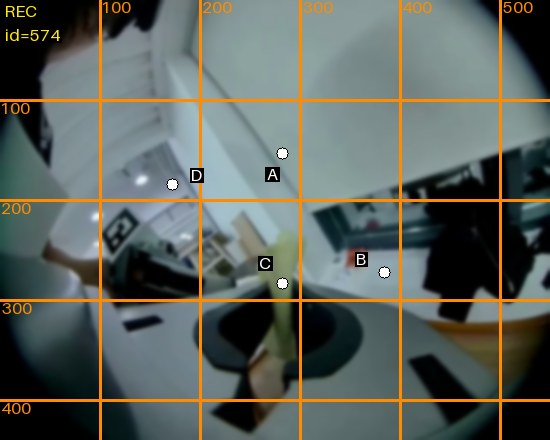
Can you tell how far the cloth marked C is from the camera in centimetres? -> 9.0
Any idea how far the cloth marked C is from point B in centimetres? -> 64.4
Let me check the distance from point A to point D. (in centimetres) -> 716.6
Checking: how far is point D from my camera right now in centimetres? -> 525.8
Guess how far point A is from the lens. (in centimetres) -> 61.9
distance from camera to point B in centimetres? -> 47.6
